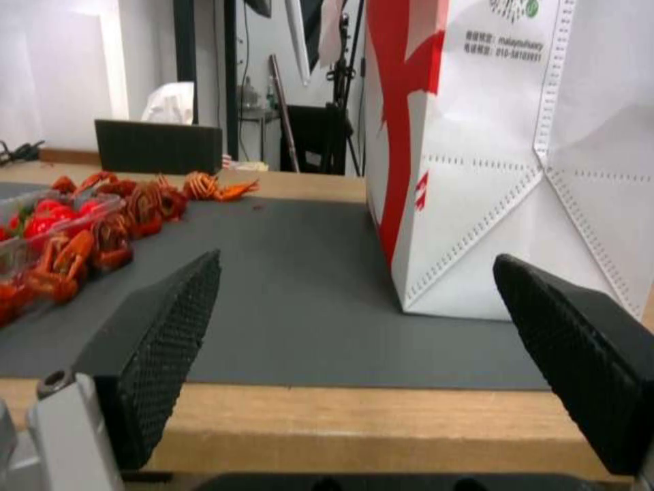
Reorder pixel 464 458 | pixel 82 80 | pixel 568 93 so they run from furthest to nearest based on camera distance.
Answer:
pixel 82 80 > pixel 568 93 > pixel 464 458

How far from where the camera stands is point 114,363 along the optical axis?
0.231ft

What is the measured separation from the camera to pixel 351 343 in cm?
23.5

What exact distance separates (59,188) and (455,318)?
47.4 centimetres

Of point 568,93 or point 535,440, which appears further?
point 568,93

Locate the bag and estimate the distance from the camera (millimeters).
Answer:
(477, 170), 245 millimeters

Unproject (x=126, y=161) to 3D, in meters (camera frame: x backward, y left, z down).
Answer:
(-0.682, 0.420, -0.132)

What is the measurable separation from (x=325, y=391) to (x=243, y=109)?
172.9cm

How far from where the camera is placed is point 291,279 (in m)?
0.315

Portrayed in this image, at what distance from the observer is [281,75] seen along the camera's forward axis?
2654 millimetres

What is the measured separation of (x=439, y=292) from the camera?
265 mm

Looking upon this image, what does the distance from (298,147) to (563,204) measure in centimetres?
257.3

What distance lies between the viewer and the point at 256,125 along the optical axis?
1.811 metres

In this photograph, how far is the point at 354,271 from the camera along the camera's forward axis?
339 millimetres

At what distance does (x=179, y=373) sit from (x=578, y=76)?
28.3 cm

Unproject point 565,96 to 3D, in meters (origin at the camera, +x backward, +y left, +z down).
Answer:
(-0.236, -0.169, -0.081)

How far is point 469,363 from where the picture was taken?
0.222m

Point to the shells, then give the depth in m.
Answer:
(137, 204), 0.400 m

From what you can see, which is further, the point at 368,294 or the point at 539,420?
the point at 368,294
